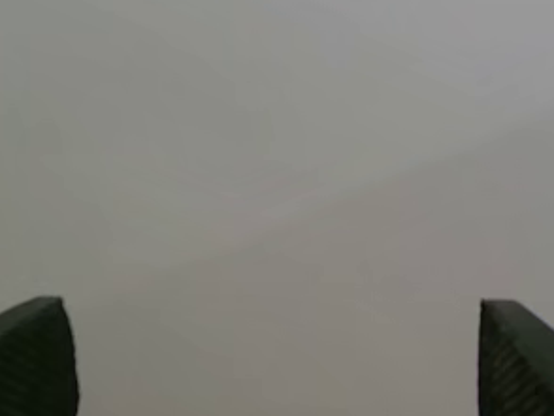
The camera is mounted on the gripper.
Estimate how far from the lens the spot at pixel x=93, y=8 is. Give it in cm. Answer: 36.9 centimetres
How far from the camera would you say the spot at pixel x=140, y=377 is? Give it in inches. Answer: 19.6 inches
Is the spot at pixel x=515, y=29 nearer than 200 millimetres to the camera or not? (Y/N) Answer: N
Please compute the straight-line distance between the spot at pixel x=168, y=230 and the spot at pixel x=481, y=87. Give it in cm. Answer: 19.6 centimetres
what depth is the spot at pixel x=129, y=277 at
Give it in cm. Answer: 45.6 centimetres
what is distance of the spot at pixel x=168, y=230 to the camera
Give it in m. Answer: 0.436 metres
